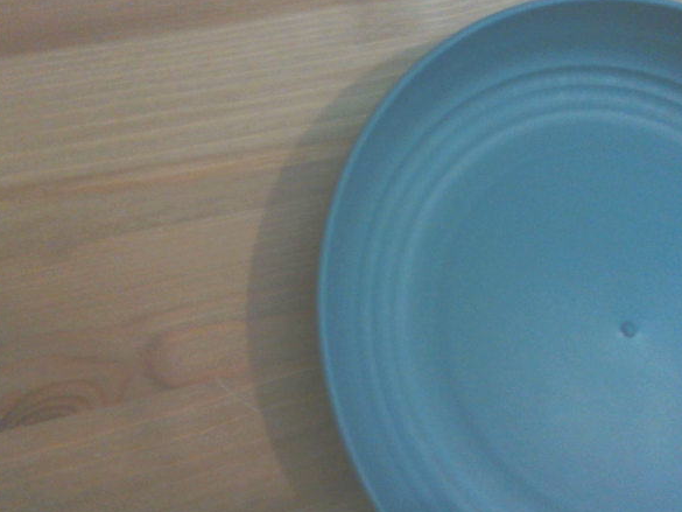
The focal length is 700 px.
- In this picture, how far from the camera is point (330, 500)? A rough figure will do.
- 8 inches.
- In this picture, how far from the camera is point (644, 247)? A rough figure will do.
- 9 inches.
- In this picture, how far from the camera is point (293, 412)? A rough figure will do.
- 8 inches.
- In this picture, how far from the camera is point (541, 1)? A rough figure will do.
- 8 inches.
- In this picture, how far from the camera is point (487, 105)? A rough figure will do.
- 9 inches.
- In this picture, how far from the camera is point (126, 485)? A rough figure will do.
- 7 inches.
